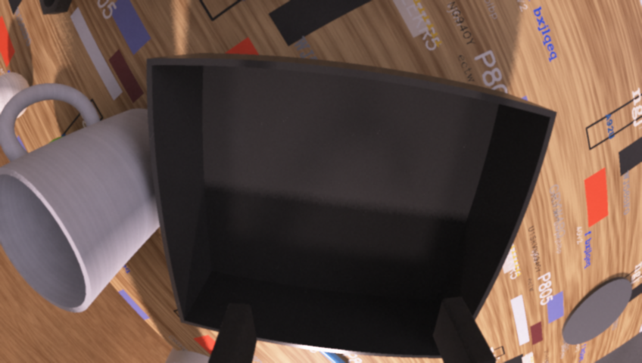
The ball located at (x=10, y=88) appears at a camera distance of 6in.
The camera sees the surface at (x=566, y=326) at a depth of 9in.
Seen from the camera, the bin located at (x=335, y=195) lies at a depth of 8in.
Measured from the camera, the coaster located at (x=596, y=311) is 9in away.
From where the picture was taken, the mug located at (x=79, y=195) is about 4in away.
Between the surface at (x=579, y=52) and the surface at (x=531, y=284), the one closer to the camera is the surface at (x=579, y=52).
